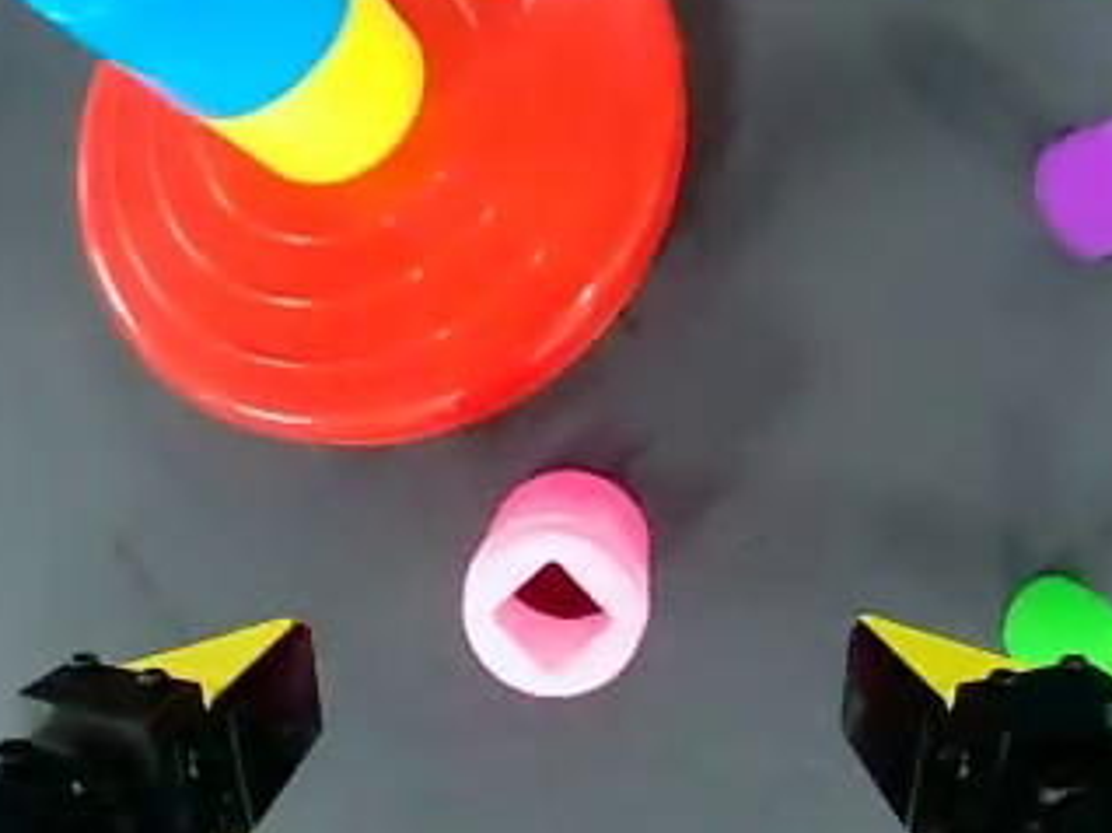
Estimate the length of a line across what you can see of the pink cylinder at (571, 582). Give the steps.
Actual size ≈ 3.3 cm
Endpoints: (466, 582), (648, 582)
Apparent size = 648 − 466 = 182 px
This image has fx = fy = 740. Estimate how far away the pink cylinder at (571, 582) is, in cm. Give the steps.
Depth = focal length × actual size ÷ apparent size = 740 × 3.3 ÷ 182 = 13.4 cm
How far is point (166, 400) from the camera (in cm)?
18.9
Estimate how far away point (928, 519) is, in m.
0.183
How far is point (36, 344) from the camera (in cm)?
19.0
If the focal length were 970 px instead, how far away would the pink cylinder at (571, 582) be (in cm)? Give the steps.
Depth = focal length × actual size ÷ apparent size = 970 × 3.3 ÷ 182 = 17.6 cm
